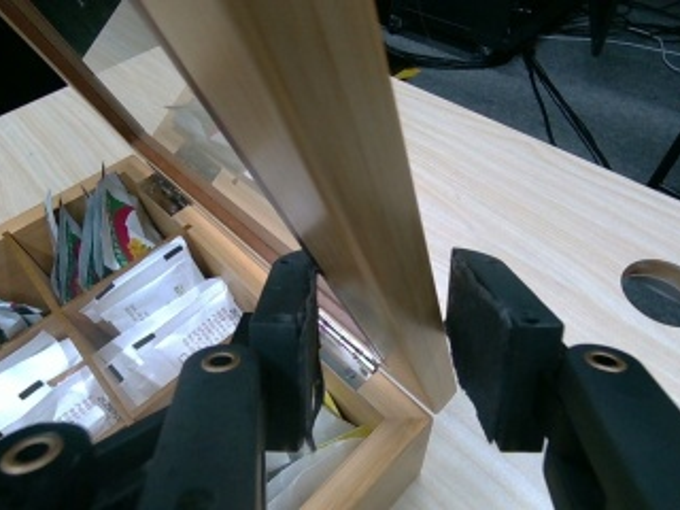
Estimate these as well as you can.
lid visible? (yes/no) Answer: yes
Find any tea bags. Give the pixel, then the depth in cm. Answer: (137, 309), 22.4 cm
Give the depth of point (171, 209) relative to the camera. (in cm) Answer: 24.5
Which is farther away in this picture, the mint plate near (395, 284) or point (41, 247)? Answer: no mint plate in this image
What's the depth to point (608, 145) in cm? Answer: 131.4
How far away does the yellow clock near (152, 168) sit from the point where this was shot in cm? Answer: not found
